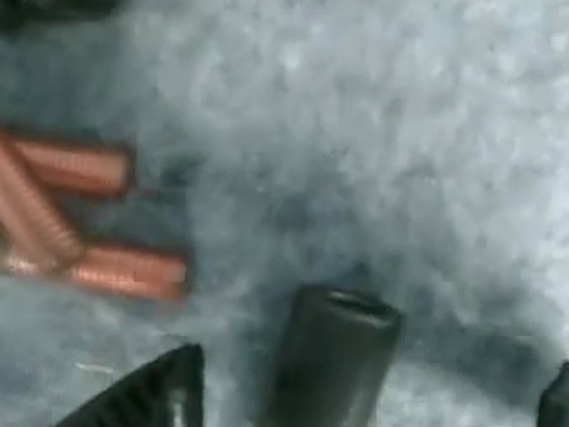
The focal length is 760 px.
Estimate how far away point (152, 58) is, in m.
0.131
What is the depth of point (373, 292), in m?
0.126
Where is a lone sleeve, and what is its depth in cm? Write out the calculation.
Location: (319, 397)
Edge pixels: (270, 385), (370, 418)
Span in the image = √((370 − 270)² + (418 − 385)²) = 105 px
Actual span ≈ 1.6 cm
Distance = focal length × actual span ÷ span in the image = 760 × 1.6 ÷ 105 = 11.6 cm
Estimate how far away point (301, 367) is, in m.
0.118
